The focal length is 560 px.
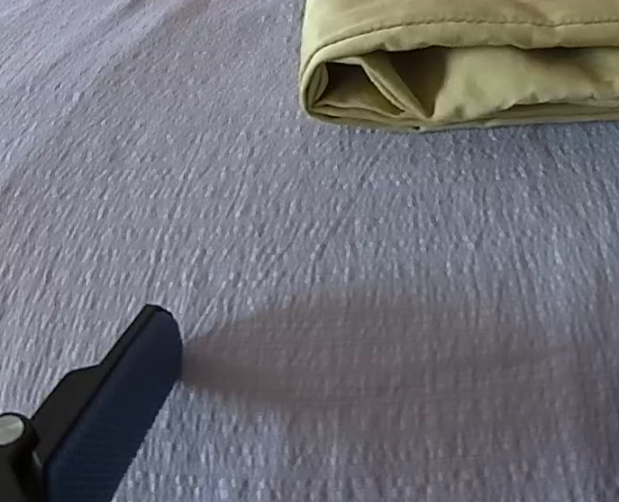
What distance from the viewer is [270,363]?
116mm

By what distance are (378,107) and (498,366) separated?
7.5 cm

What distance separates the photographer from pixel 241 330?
0.121 meters

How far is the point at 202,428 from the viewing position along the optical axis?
0.110 metres

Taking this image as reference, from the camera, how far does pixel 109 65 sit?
18.9 cm

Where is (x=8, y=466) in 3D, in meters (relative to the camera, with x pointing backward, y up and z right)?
(-0.067, -0.032, -0.044)

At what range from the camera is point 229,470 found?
4.08 inches

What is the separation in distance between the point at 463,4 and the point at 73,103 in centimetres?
13.4

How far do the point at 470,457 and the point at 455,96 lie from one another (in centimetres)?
8.8

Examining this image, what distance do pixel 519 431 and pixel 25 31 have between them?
0.836 ft

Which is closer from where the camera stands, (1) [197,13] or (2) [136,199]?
(2) [136,199]

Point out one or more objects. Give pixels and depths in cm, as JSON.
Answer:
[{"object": "lilac bedsheet", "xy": [147, 157], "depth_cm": 15.7}, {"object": "khaki pants", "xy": [597, 4], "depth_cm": 12.0}]

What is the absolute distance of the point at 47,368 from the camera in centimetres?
12.0

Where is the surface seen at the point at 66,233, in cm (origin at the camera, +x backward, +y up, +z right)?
(-14.3, 0.3, -6.8)

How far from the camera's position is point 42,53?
206mm

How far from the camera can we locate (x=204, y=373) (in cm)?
11.7

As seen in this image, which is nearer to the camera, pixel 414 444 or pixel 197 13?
pixel 414 444

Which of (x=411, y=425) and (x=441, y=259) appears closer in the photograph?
(x=411, y=425)
